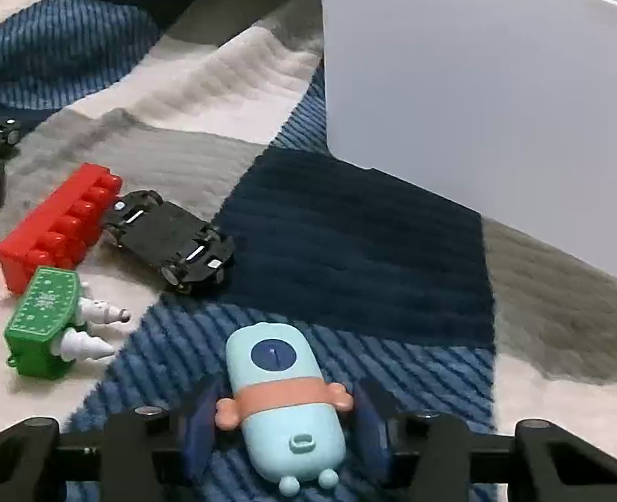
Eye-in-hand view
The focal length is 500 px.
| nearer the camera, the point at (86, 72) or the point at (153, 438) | the point at (153, 438) |
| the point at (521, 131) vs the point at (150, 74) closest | the point at (521, 131) |
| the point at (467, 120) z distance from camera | 24.3 centimetres |
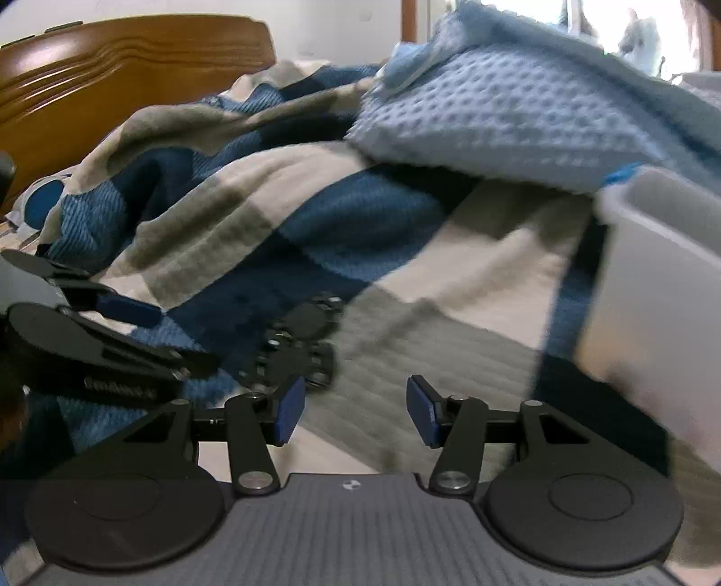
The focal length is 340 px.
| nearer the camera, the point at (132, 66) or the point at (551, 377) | the point at (551, 377) |
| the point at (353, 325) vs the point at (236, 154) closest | the point at (353, 325) |
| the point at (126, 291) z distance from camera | 31.4 centimetres |
